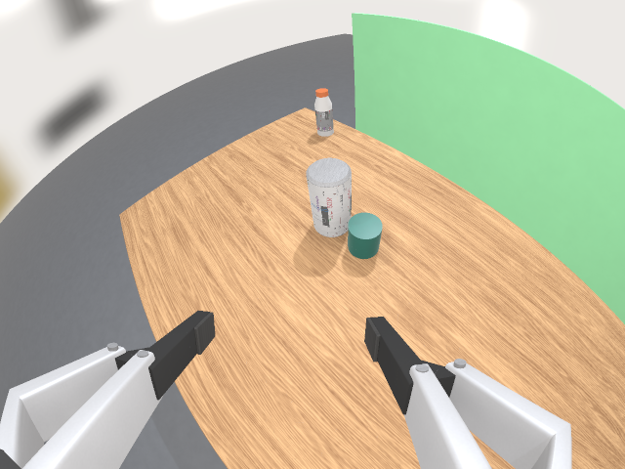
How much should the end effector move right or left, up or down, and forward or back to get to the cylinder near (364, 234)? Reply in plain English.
0.091 m to the right, 0.034 m up and 0.248 m forward in the hand's frame.

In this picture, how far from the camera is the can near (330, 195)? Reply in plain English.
Roughly 0.366 m.

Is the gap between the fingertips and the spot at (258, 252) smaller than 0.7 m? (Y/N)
Y

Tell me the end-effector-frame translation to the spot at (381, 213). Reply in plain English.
Looks like 0.142 m to the right, 0.067 m up and 0.342 m forward.

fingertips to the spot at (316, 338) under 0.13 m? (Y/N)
N

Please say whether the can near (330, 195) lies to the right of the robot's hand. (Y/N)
Y

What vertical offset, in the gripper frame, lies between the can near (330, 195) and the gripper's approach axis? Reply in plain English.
Target offset 0.089 m up.

